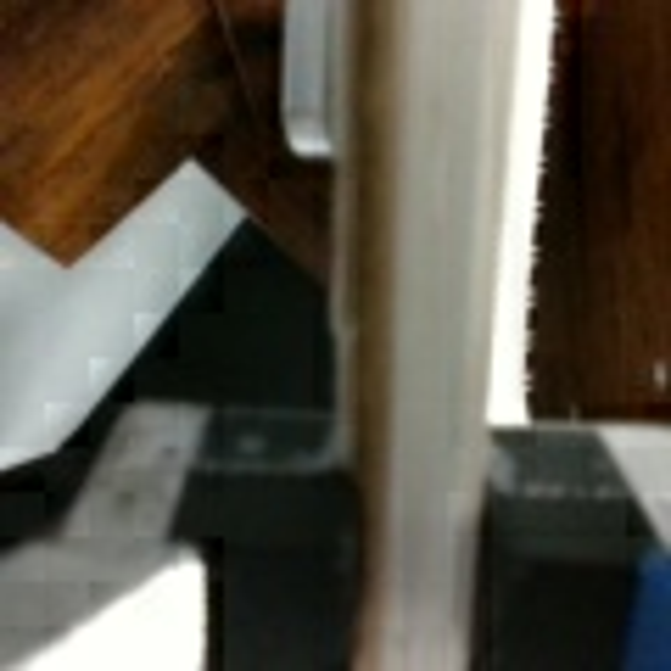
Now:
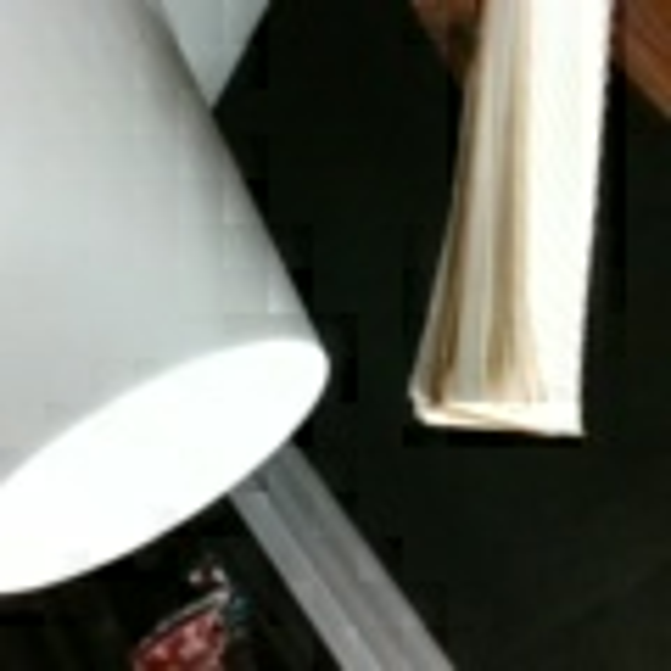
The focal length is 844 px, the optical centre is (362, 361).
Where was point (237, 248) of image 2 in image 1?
out of view
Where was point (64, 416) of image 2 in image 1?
out of view
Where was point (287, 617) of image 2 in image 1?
out of view
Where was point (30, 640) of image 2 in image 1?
out of view
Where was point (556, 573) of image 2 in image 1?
out of view
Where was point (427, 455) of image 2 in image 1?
out of view
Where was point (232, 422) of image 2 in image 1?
out of view
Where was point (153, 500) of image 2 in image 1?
out of view
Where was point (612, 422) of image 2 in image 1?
out of view
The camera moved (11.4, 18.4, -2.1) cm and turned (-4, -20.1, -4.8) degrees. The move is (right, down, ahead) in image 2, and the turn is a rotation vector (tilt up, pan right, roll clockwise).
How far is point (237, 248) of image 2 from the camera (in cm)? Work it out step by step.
In image 1: out of view, so can't triangulate
Depth ≈ 26.0 cm
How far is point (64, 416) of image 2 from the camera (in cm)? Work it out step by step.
In image 1: out of view, so can't triangulate
Depth ≈ 22.2 cm
